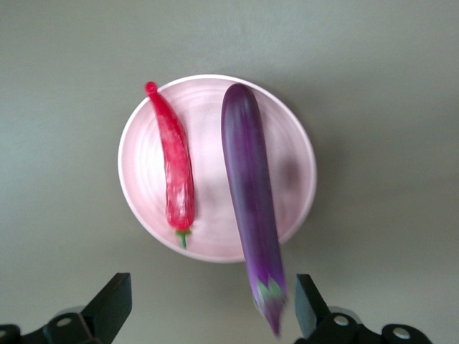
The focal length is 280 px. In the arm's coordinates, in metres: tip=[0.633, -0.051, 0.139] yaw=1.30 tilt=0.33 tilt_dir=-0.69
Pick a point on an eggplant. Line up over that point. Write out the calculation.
Eggplant: pixel (250, 193)
Going straight down, the gripper lands at: (234, 205)
Gap right in the image ≈ 0.015 m
Gap up in the image ≈ 0.013 m
Image right, in the arm's axes = (cos(yaw), sin(yaw)) = (cos(1.30), sin(1.30)) = (0.267, 0.964)
Image up, in the arm's axes = (-sin(yaw), cos(yaw)) = (-0.964, 0.267)
Move = gap right * image right + gap up * image up = 0.015 * (0.267, 0.964) + 0.013 * (-0.964, 0.267) = (-0.009, 0.018) m
Target = tip + move = (0.633, -0.051) + (-0.009, 0.018) = (0.624, -0.033) m
Length of the move = sqrt((-0.009)^2 + 0.018^2) = 0.02012 m
Lined up to begin with (within 0.02 m)? 0.02012 >= 0.02, so no
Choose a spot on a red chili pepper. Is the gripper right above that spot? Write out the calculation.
Red chili pepper: pixel (174, 169)
Going straight down, the gripper lands at: (234, 205)
Gap right in the image ≈ -0.065 m
Gap up in the image ≈ 0.018 m
Image right, in the arm's axes = (cos(yaw), sin(yaw)) = (cos(1.30), sin(1.30)) = (0.267, 0.964)
Image up, in the arm's axes = (-sin(yaw), cos(yaw)) = (-0.964, 0.267)
Move = gap right * image right + gap up * image up = -0.065 * (0.267, 0.964) + 0.018 * (-0.964, 0.267) = (-0.035, -0.058) m
Target = tip + move = (0.633, -0.051) + (-0.035, -0.058) = (0.598, -0.109) m
Length of the move = sqrt((-0.035)^2 + (-0.058)^2) = 0.068 m
Lined up (within 0.02 m)? 0.068 >= 0.02, so no
